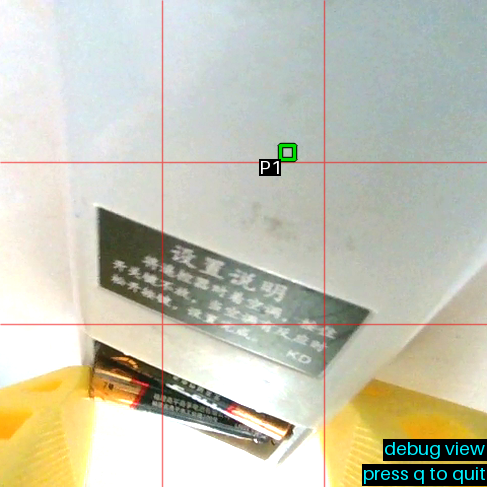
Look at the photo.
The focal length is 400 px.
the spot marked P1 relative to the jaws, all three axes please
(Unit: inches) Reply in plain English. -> I can touch the spot marked P1 with my fingertips by moving 0.3 in right, 2.5 in up and 1.1 in back.
